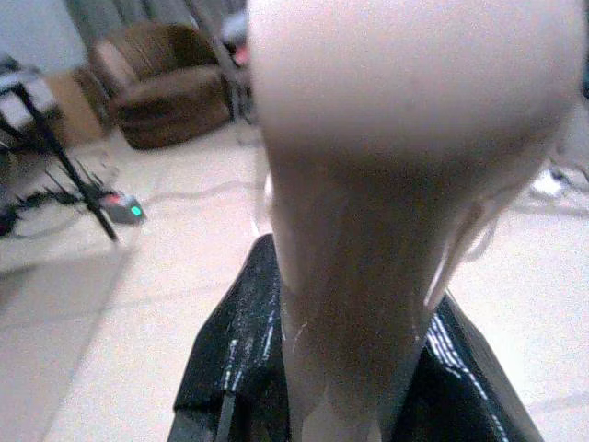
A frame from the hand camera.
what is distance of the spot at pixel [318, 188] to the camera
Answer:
2.2 inches.
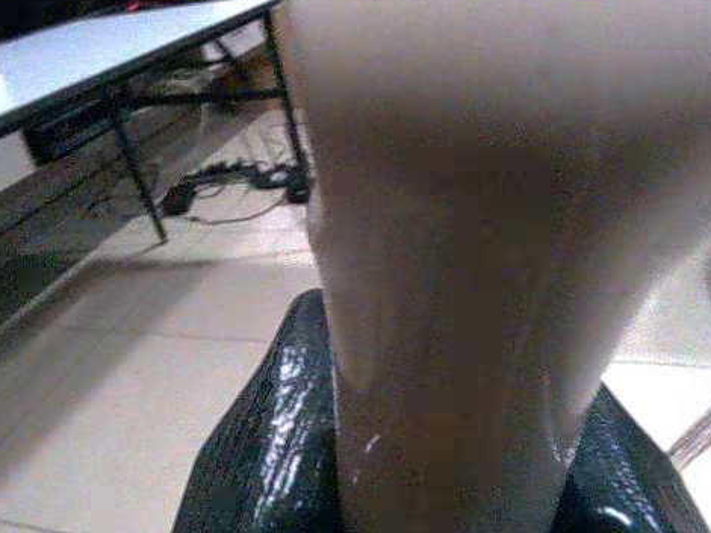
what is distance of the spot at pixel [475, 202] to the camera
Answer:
1.9 inches.
